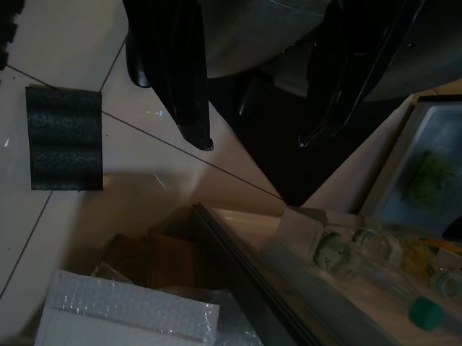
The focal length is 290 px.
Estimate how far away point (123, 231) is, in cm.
68.6
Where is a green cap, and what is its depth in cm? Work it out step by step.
Position in the image: (426, 313)
Edges: (418, 327), (433, 302)
Apparent size = √((433 - 418)² + (327 - 302)²) = 29 px
True size ≈ 3.1 cm
Depth = focal length · true size / apparent size = 290 · 3.1 / 29 = 31.0 cm
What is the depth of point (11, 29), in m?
0.516
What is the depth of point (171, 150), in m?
0.685
